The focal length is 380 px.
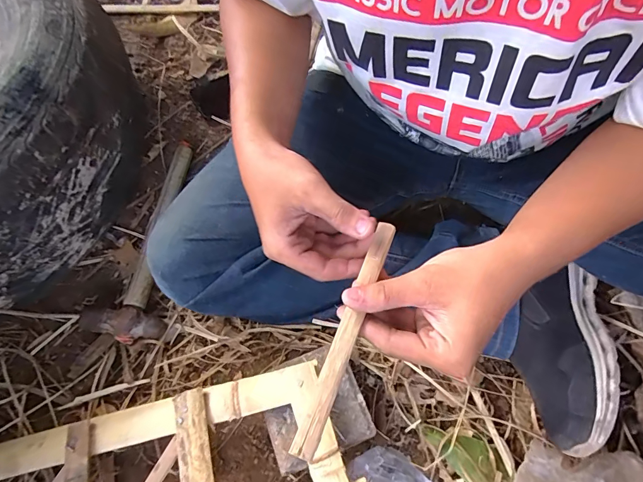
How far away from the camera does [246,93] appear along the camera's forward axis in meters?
0.325

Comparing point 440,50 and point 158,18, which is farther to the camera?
point 158,18

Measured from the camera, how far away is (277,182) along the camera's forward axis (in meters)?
0.284

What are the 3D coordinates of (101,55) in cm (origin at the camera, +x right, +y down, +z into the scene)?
(-27.1, -22.9, 47.6)

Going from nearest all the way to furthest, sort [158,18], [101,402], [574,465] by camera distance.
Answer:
[574,465] < [101,402] < [158,18]

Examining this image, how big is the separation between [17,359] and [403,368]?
1.529 feet

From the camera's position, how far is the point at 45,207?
0.408m

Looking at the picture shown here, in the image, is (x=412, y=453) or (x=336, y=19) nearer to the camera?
(x=336, y=19)

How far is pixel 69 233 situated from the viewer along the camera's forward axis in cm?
44.7

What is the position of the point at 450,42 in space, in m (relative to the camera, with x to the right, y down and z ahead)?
(0.089, -0.138, 0.265)

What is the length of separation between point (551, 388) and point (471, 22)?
0.363 meters

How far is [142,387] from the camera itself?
45.5 cm

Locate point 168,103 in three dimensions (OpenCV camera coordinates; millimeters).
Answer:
(-273, -246, 688)

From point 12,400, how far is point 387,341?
433 mm

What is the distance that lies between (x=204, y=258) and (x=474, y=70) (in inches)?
11.35

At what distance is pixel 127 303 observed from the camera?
48.5 centimetres

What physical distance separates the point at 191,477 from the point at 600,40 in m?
0.460

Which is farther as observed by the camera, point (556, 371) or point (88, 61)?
point (88, 61)

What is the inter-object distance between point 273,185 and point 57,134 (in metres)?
0.271

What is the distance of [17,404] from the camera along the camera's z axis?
1.400 ft

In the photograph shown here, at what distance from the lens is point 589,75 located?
26.4 cm

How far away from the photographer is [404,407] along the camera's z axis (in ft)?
1.463

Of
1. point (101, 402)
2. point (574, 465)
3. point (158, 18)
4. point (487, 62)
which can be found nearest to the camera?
point (487, 62)
